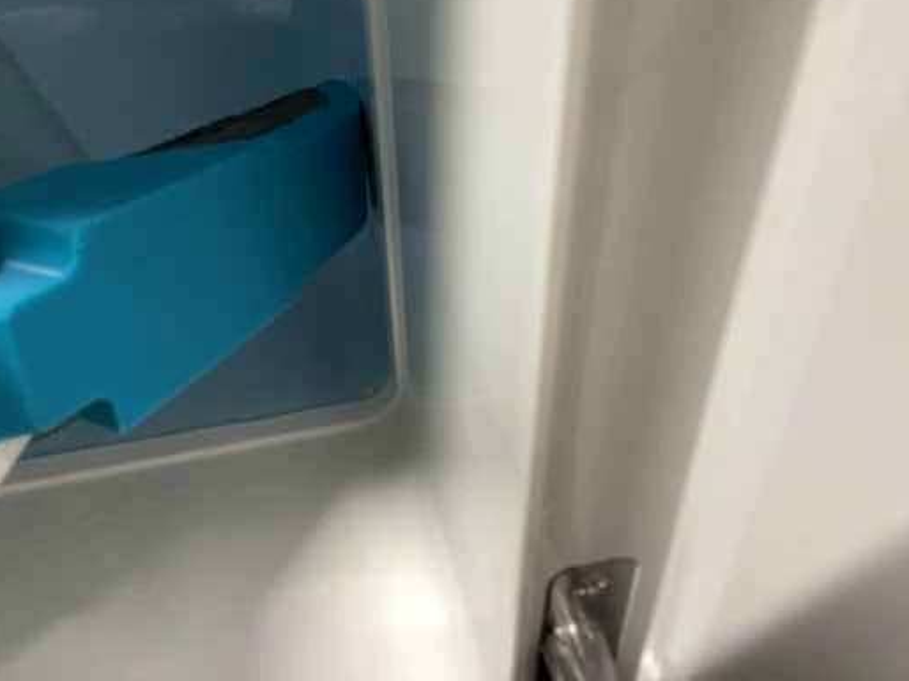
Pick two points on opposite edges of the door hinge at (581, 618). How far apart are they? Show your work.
Physical span ≈ 1.0 cm
Endpoints: (543, 613), (622, 625)
Apparent span = √((622 - 543)² + (625 - 613)²) = 80 px
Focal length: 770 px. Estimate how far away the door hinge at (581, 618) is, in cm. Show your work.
Distance from the camera = focal length · physical span / apparent span = 770 · 1.0 / 80 = 9.6 cm
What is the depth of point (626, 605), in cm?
9.6
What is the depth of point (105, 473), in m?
0.169
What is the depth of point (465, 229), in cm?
9.7
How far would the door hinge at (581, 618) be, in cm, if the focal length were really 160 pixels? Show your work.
Distance from the camera = focal length · physical span / apparent span = 160 · 1.0 / 80 = 2.0 cm
